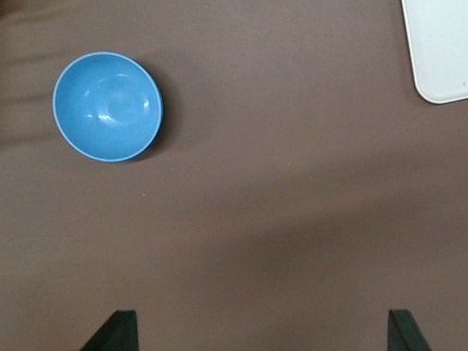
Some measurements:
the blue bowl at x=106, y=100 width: 13 cm
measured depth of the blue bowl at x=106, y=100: 55 cm
